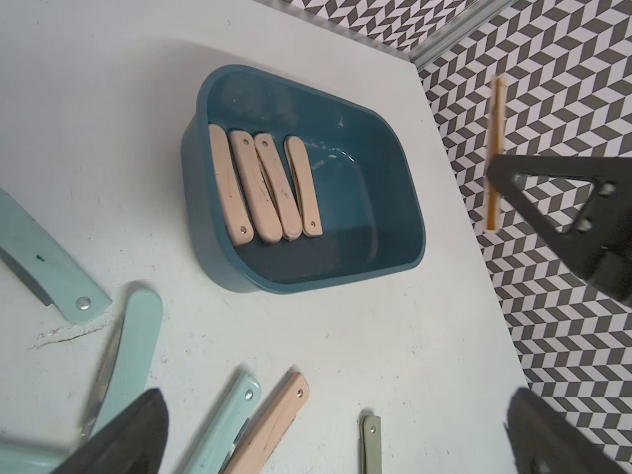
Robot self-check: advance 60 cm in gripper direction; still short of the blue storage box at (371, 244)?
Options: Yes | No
No

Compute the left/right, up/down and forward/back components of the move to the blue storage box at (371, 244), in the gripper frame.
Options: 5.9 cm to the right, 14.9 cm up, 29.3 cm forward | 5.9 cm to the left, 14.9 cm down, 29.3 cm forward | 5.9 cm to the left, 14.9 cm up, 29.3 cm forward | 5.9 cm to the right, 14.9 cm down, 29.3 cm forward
5.9 cm to the right, 14.9 cm down, 29.3 cm forward

